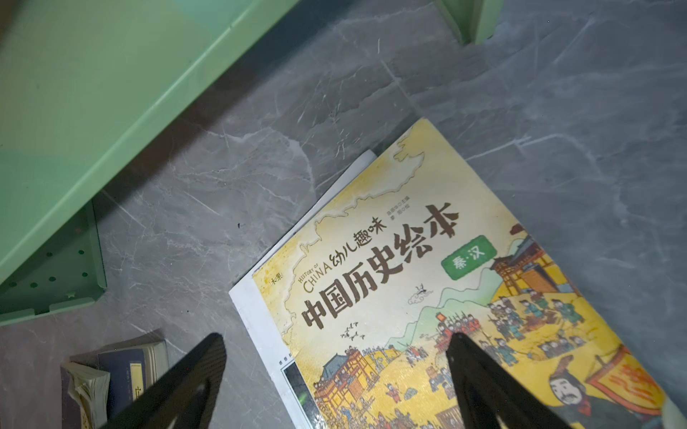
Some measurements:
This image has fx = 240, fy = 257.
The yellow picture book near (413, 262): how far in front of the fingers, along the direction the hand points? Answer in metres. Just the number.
0.079
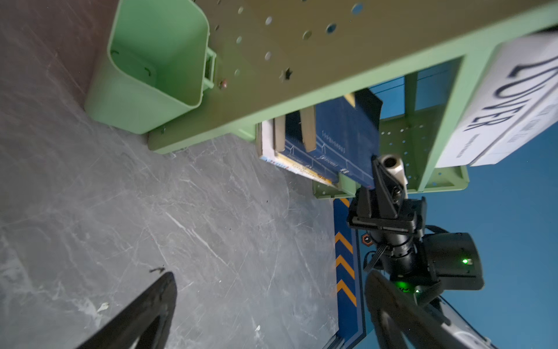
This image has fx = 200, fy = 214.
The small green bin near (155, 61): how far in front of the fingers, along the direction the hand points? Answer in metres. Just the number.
0.184
